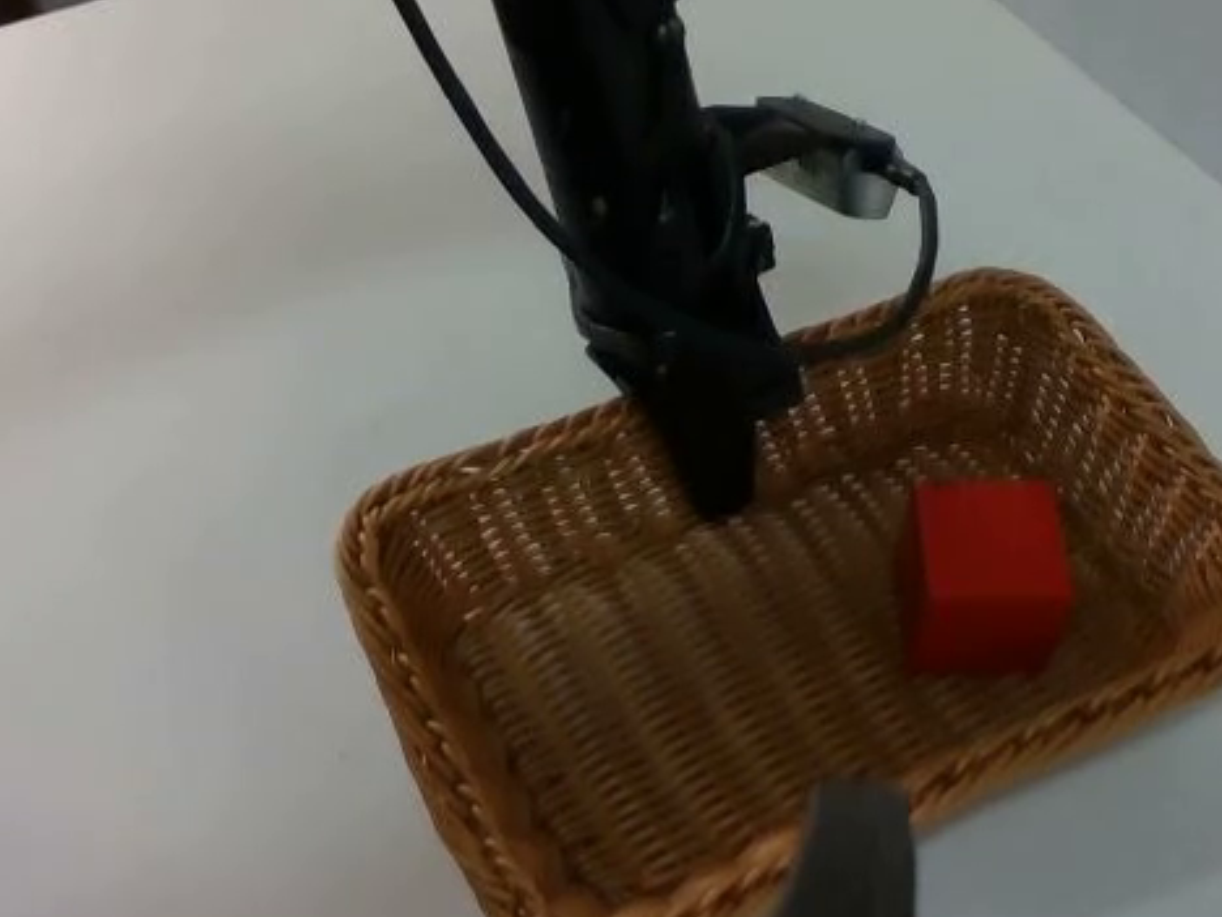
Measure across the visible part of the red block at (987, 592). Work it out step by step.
True size ≈ 6.9 cm
Edges: (987, 482), (987, 672)
Size in the image = 672 - 482 = 190 px
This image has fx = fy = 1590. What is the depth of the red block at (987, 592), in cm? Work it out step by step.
Distance from the camera = focal length × true size / size in the image = 1590 × 6.9 / 190 = 57.7 cm
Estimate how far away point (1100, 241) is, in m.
0.779
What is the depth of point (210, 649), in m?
0.574
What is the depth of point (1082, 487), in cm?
64.1
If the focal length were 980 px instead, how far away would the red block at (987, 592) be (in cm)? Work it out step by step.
Distance from the camera = focal length × true size / size in the image = 980 × 6.9 / 190 = 35.6 cm
